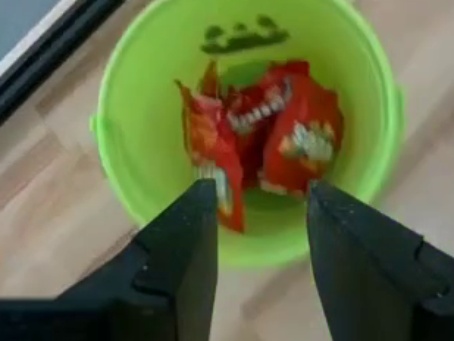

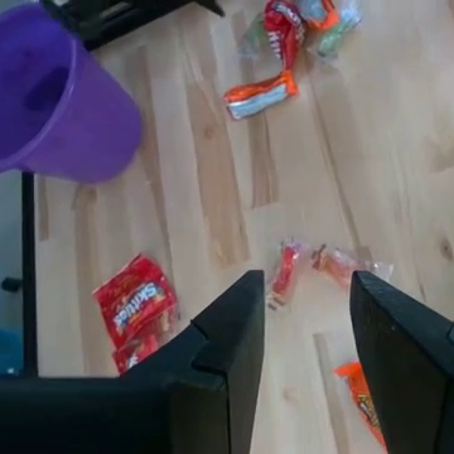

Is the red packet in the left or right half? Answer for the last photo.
left

